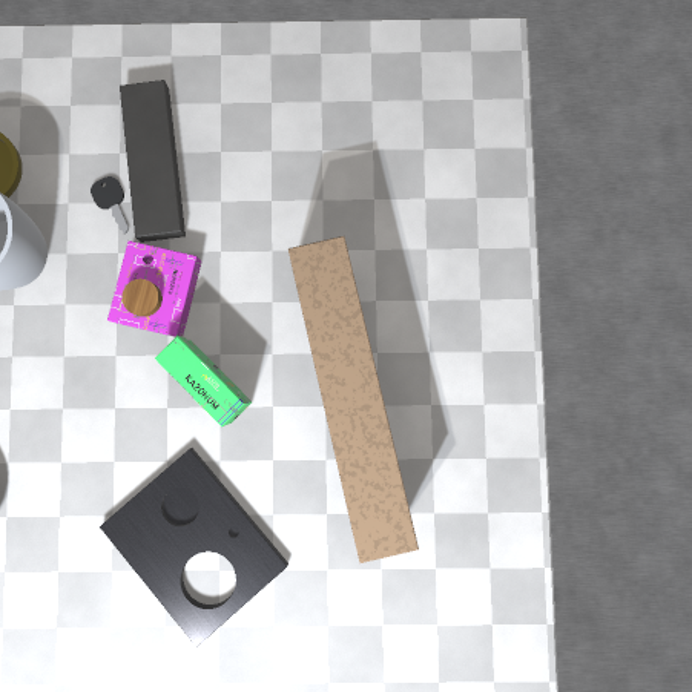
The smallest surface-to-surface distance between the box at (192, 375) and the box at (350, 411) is 54 mm.
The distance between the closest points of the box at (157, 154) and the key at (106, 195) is 9 mm.
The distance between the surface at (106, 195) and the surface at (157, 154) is 55 mm.
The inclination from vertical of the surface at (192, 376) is 90 deg.
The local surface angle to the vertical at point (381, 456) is 90 deg.
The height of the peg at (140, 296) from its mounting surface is 13 mm.
